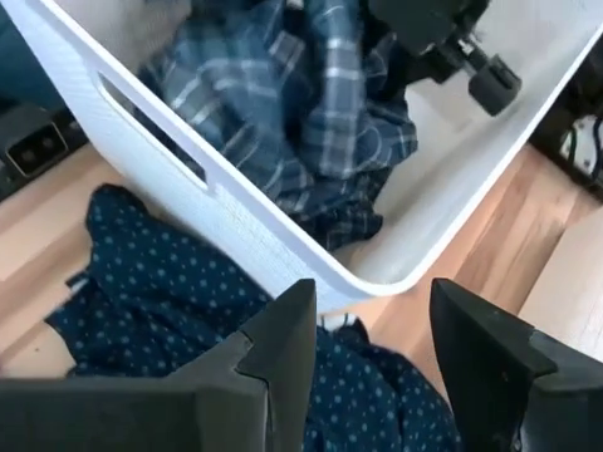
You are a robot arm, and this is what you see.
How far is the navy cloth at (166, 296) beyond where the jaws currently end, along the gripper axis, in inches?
6.5 in

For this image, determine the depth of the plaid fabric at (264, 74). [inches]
9.7 in

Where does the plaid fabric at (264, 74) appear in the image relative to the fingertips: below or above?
above

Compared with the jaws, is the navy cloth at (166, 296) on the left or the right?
left

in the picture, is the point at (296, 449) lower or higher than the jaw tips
lower

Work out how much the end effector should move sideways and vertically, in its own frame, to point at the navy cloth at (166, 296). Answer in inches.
left by 5.2 in and down by 3.8 in

